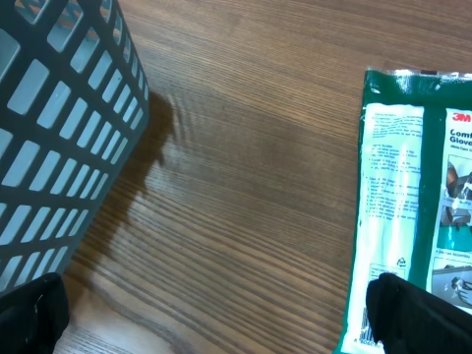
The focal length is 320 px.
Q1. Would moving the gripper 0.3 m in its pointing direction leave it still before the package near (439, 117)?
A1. No

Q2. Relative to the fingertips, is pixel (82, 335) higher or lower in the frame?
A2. Lower

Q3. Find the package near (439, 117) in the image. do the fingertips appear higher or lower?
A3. Lower

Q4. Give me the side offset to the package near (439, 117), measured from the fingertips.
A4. Right: 0.207 m

